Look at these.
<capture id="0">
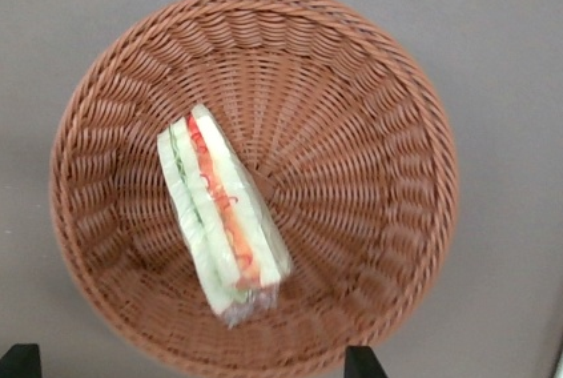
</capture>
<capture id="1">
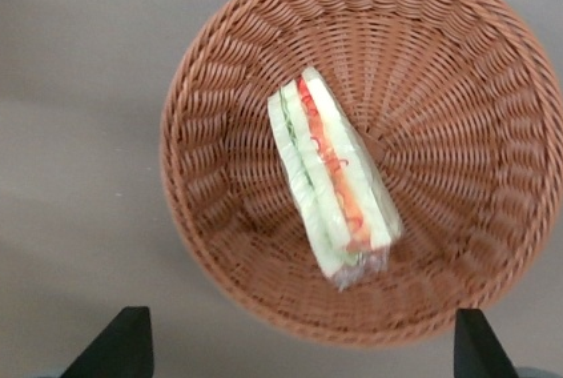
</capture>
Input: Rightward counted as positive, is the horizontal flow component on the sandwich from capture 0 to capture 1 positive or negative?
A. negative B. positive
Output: B
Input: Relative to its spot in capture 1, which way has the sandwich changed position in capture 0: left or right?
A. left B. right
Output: A
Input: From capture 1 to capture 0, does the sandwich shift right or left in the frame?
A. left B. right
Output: A
